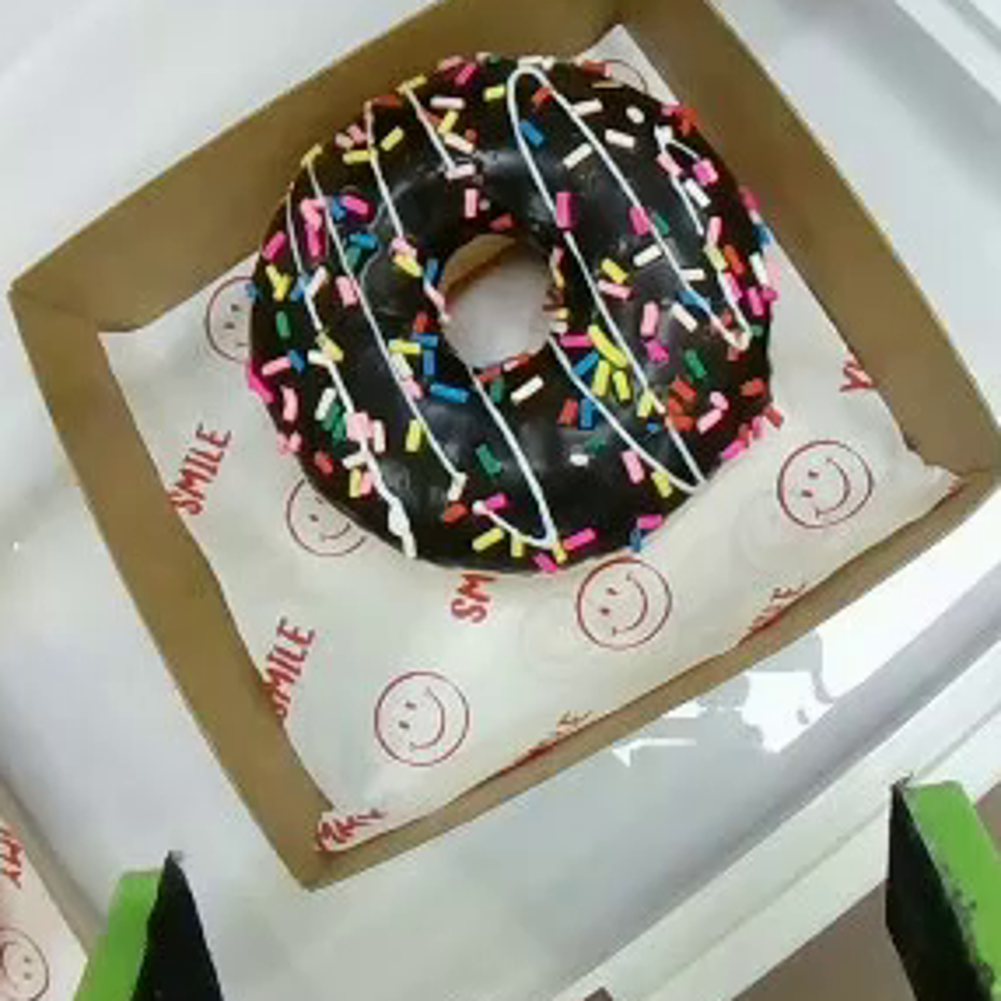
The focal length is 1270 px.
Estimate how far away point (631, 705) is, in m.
0.216
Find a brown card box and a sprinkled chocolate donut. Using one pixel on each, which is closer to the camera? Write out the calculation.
Brown card box: at (187, 229), depth ≈ 24.2 cm
Sprinkled chocolate donut: at (537, 463), depth ≈ 20.9 cm
Compare the depths: 20.9 < 24.2
Closer to the camera: sprinkled chocolate donut
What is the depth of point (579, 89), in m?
0.215
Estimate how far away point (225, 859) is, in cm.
24.2
